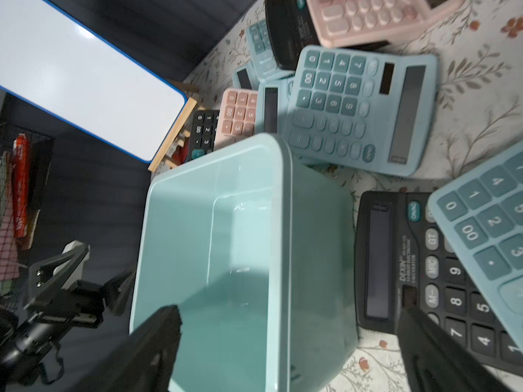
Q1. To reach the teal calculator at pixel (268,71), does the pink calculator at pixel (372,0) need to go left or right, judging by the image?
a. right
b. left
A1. b.

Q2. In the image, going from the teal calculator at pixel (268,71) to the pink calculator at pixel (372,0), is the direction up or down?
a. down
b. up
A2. b.

